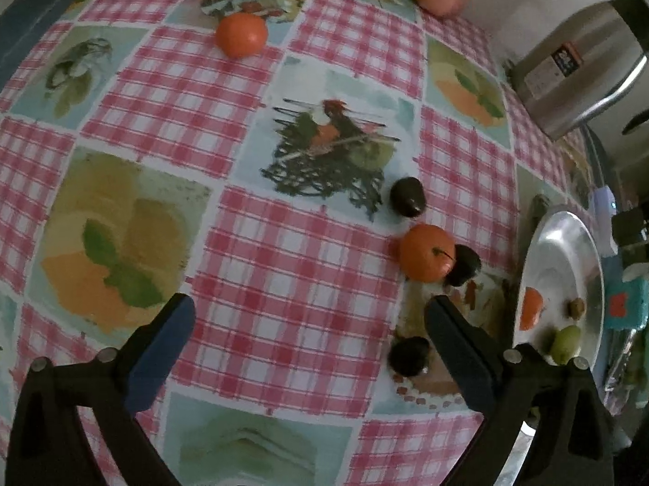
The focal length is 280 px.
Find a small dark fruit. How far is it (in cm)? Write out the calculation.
Location: (406, 194)
Edges: (402, 178), (412, 217)
Span in pixels = √((412 − 402)² + (217 − 178)²) = 40 px
Real span ≈ 2.5 cm
Distance from the camera = focal length × real span / span in pixels = 280 × 2.5 / 40 = 17.5 cm
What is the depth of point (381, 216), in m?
0.18
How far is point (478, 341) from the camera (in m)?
0.07
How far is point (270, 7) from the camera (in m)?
0.21
